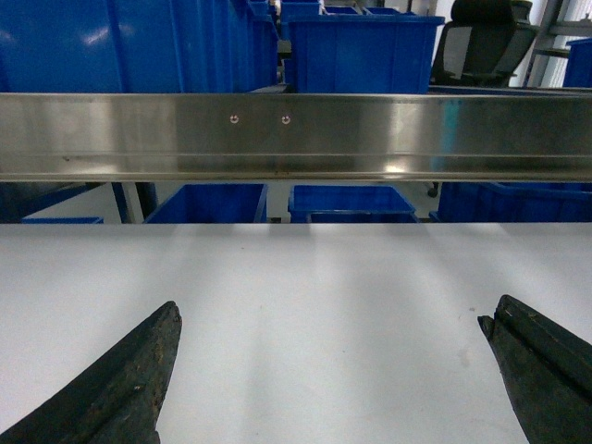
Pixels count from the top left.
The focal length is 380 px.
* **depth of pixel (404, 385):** 0.306 metres
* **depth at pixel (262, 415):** 0.281 metres
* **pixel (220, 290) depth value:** 0.404 metres
